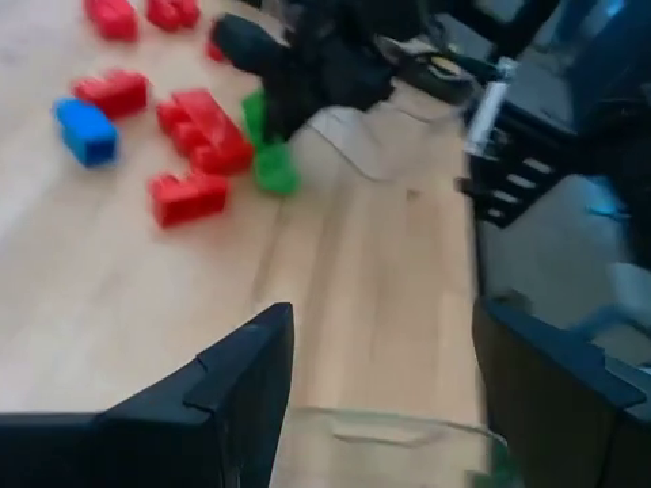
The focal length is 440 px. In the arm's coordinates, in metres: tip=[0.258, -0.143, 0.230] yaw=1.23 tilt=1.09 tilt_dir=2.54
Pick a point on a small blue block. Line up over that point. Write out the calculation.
Small blue block: at (91, 137)
Going straight down, the gripper lands: below the image
Offset right in the image: about -0.138 m
Offset up in the image: about 0.246 m
Image right, in the arm's axes = (cos(yaw), sin(yaw)) = (cos(1.23), sin(1.23)) = (0.334, 0.942)
Image up, in the arm's axes = (-sin(yaw), cos(yaw)) = (-0.942, 0.334)
Move = offset right * image right + offset up * image up = -0.138 * (0.334, 0.942) + 0.246 * (-0.942, 0.334) = (-0.278, -0.048) m
Goal = tip + move = (0.258, -0.143) + (-0.278, -0.048) = (-0.020, -0.191) m
Distance to move = sqrt((-0.278)^2 + (-0.048)^2) = 0.282 m
Lined up to begin with (within 0.02 m)? 0.282 >= 0.02, so no
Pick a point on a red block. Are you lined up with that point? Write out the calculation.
Red block: at (190, 198)
Going straight down, the gripper lands: below the image
Offset right in the image: about -0.050 m
Offset up in the image: about 0.218 m
Image right, in the arm's axes = (cos(yaw), sin(yaw)) = (cos(1.23), sin(1.23)) = (0.334, 0.942)
Image up, in the arm's axes = (-sin(yaw), cos(yaw)) = (-0.942, 0.334)
Move = offset right * image right + offset up * image up = -0.050 * (0.334, 0.942) + 0.218 * (-0.942, 0.334) = (-0.222, 0.026) m
Goal = tip + move = (0.258, -0.143) + (-0.222, 0.026) = (0.036, -0.117) m
Distance to move = sqrt((-0.222)^2 + 0.026^2) = 0.224 m
Lined up (within 0.02 m)? 0.224 >= 0.02, so no
